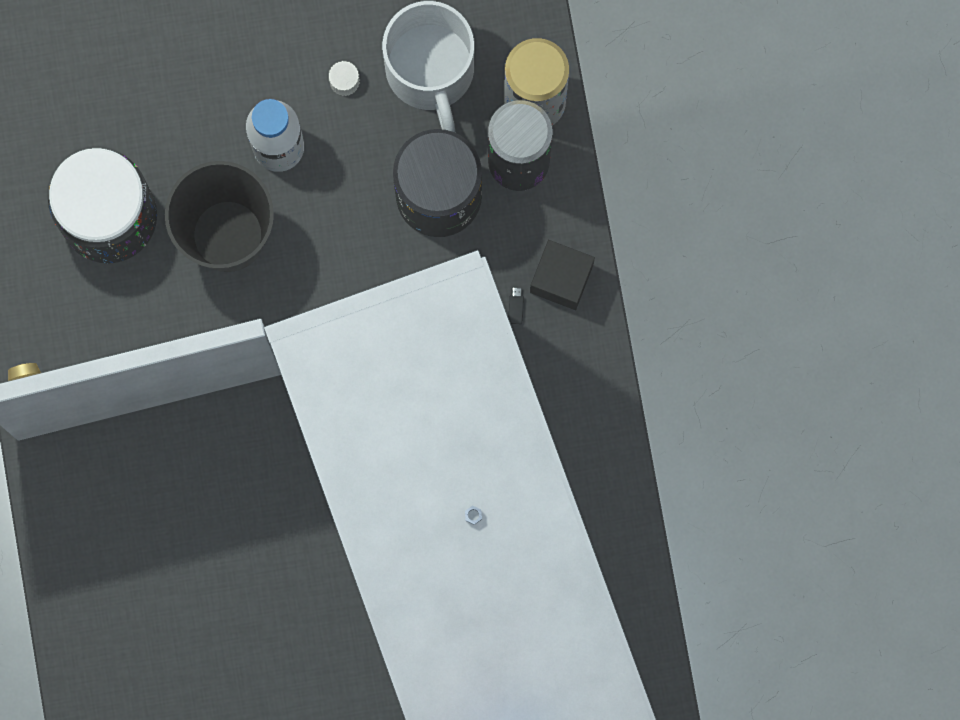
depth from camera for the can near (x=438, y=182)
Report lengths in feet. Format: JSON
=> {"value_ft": 10}
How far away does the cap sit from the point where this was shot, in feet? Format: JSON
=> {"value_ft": 10}
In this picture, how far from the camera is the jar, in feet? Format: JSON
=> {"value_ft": 10}
